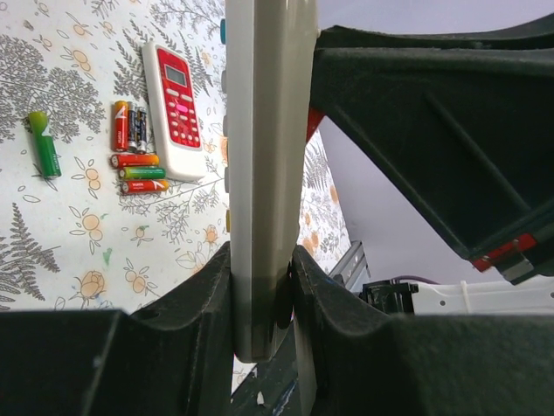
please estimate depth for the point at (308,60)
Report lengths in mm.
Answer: 87 mm
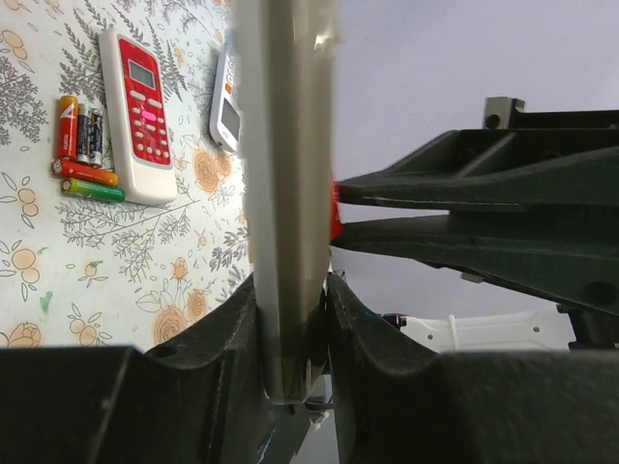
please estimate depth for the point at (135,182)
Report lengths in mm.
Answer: 276 mm
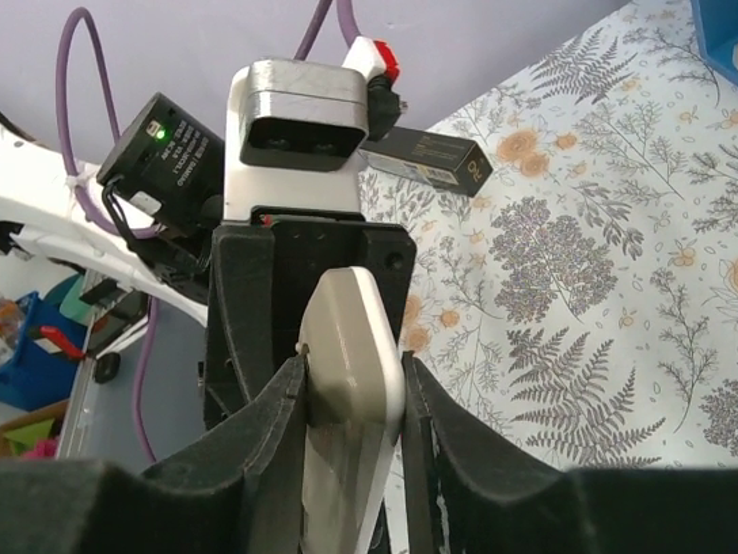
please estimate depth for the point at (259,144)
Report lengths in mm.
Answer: 198 mm
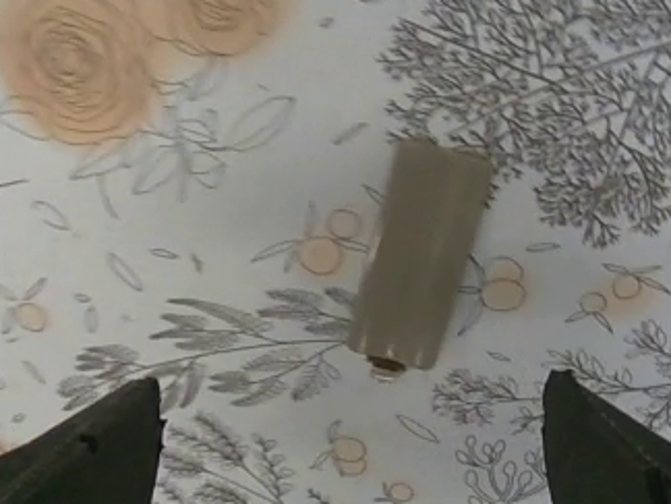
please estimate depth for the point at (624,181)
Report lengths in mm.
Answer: 189 mm
